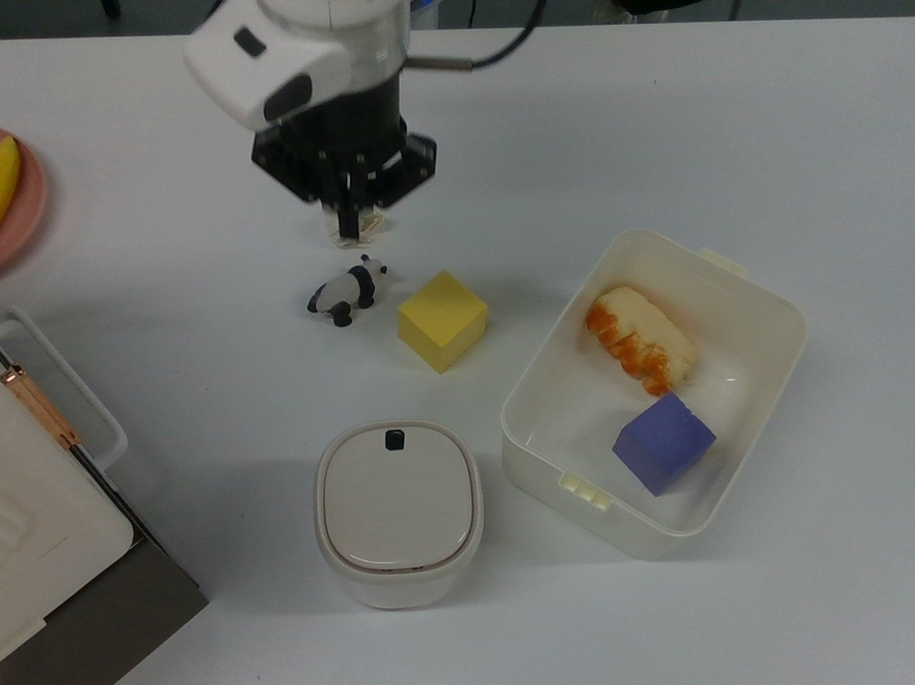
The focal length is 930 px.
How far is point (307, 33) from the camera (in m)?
0.494
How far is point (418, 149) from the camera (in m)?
0.627
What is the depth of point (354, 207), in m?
0.672
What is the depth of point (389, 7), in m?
0.498
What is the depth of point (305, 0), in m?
0.479
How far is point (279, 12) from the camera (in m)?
0.492
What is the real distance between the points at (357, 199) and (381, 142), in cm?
6.3
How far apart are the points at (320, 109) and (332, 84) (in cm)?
3.7
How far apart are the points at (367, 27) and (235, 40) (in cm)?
7.3
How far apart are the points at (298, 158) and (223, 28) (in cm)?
15.1
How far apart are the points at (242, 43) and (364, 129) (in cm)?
9.5
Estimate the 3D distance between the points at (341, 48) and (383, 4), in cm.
3.2
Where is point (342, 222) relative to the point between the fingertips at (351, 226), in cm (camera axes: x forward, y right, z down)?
-2.1, -0.5, 0.0
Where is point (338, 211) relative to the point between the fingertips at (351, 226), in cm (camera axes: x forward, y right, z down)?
-3.4, -0.6, -0.6
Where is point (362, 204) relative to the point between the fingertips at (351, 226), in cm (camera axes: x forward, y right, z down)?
-4.4, 1.3, -0.9
